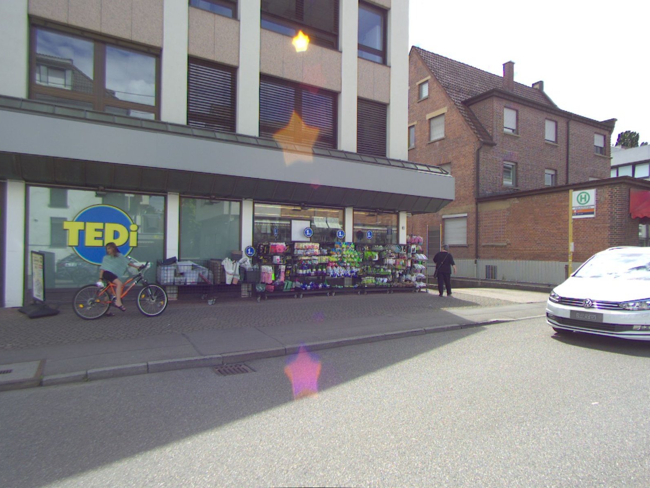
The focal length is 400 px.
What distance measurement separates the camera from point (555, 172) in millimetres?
25491

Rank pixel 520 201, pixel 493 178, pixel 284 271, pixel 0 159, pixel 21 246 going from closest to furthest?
pixel 0 159, pixel 21 246, pixel 284 271, pixel 520 201, pixel 493 178

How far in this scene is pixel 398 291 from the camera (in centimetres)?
1234

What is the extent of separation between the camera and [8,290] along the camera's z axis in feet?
26.4

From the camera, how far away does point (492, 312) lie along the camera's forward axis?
9601mm

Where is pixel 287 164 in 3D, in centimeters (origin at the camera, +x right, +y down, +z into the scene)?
(-95, -195, 1013)

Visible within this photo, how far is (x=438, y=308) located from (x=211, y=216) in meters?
6.13

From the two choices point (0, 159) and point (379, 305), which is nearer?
point (0, 159)

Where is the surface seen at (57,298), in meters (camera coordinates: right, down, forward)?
(-5.77, 1.12, 8.48)

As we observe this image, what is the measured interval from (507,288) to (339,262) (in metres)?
7.09

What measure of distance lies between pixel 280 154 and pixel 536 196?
46.0 ft

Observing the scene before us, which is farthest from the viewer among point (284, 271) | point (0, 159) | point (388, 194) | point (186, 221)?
point (388, 194)

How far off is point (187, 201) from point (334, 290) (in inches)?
189

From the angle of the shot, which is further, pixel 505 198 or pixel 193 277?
pixel 505 198

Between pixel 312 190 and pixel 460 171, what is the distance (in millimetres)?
14577

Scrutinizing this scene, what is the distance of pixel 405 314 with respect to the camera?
8922mm

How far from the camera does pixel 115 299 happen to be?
7425 millimetres

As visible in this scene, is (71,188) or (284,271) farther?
(284,271)

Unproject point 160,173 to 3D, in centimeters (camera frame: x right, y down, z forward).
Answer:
(-362, -150, 873)

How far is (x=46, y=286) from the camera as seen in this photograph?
8.42m

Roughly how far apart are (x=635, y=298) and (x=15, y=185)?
11.8m

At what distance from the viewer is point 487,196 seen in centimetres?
2091

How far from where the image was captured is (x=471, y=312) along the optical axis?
9.37 metres
